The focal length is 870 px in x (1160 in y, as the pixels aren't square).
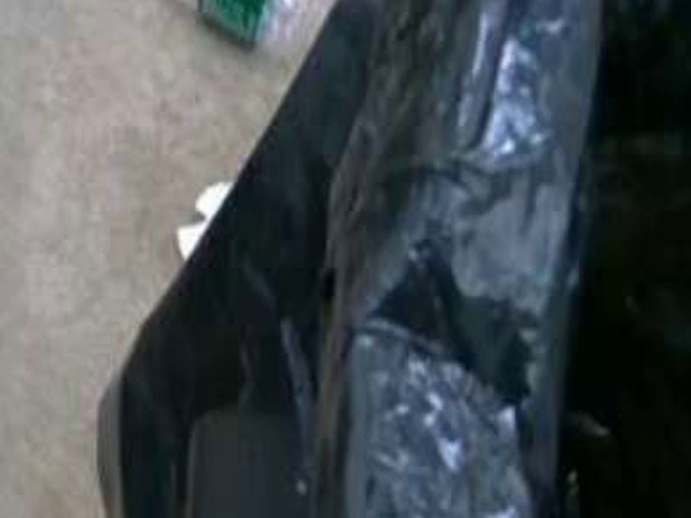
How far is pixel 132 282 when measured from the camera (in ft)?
1.999

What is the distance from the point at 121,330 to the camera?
59.1 cm

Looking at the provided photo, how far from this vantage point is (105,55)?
0.683 metres

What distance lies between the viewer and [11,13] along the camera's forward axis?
26.16 inches

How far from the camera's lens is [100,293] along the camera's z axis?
1.958ft
